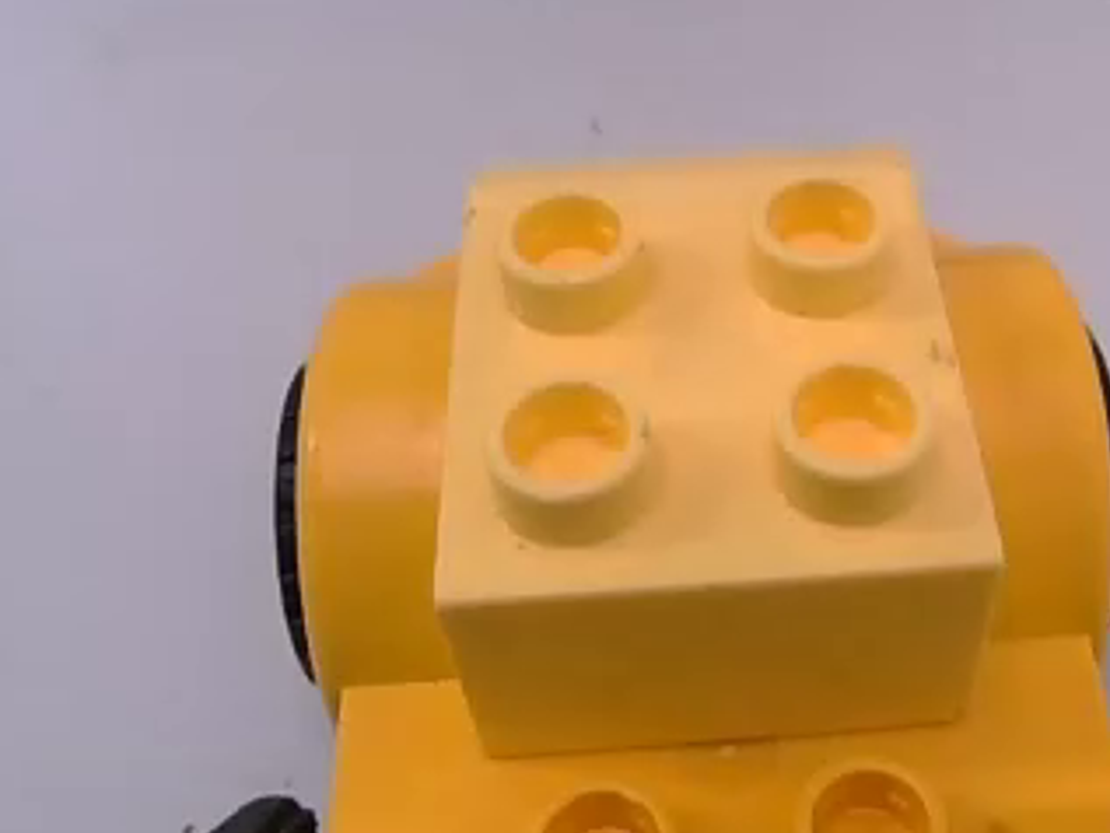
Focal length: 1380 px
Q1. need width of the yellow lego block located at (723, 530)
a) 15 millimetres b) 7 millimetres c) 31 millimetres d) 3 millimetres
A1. c

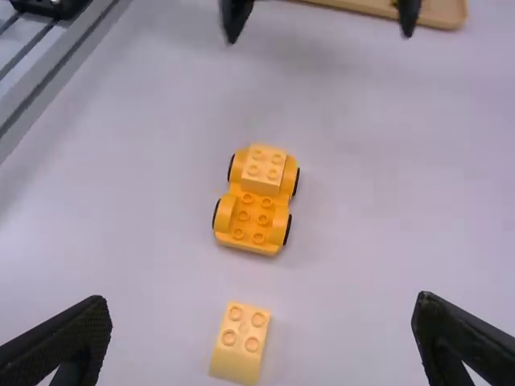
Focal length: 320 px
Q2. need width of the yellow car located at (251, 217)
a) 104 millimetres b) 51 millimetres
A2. b

